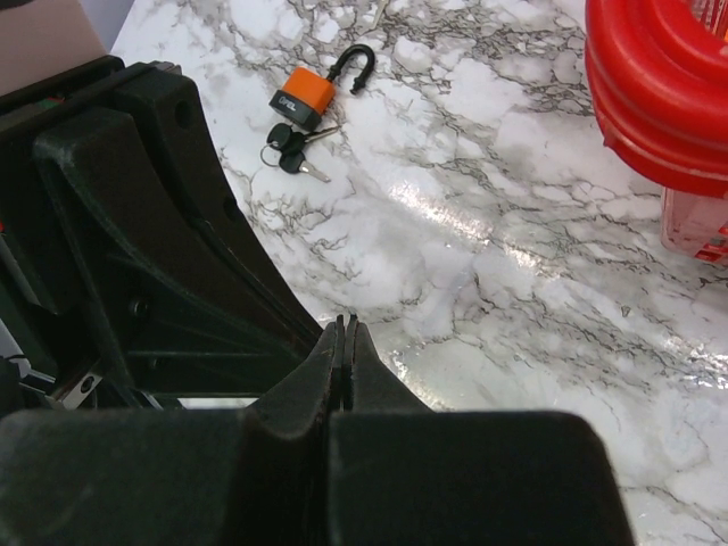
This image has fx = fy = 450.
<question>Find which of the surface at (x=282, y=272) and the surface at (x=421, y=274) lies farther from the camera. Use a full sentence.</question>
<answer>For the surface at (x=282, y=272) versus the surface at (x=421, y=274), the deeper object is the surface at (x=282, y=272).</answer>
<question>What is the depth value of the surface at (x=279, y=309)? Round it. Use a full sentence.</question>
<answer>The camera sees the surface at (x=279, y=309) at a depth of 0.15m.</answer>
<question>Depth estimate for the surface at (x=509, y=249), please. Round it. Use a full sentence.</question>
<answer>From the viewpoint of this photo, the surface at (x=509, y=249) is 0.30m away.</answer>
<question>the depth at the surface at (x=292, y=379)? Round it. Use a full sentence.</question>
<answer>Looking through the camera, the surface at (x=292, y=379) is about 0.10m away.</answer>
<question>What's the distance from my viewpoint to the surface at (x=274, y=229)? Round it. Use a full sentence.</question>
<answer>The photo places the surface at (x=274, y=229) at a depth of 0.39m.</answer>
